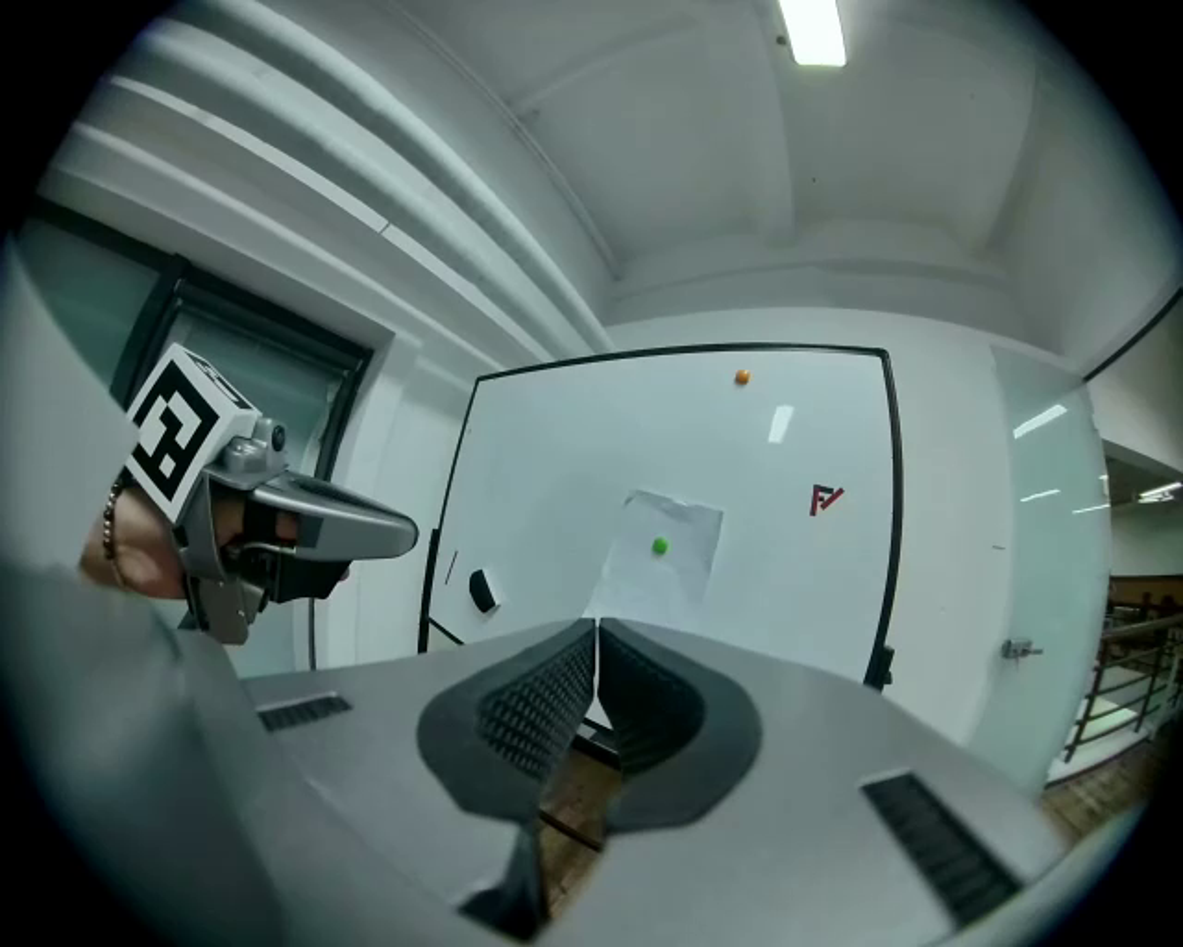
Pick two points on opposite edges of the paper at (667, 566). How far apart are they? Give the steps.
Real size ~ 20.5 cm
Opposite edges: (609, 552), (708, 577)
Size in pixels = sqrt((708 - 609)**2 + (577 - 552)**2) = 102 px
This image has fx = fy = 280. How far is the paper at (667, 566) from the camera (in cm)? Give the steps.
Distance from the camera = focal length * real size / size in pixels = 280 * 20.5 / 102 = 56.3 cm
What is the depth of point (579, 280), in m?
1.631
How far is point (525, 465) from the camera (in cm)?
75.6
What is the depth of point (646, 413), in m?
0.623
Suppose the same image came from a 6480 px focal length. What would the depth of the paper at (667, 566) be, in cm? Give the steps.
Distance from the camera = focal length * real size / size in pixels = 6480 * 20.5 / 102 = 1302.4 cm
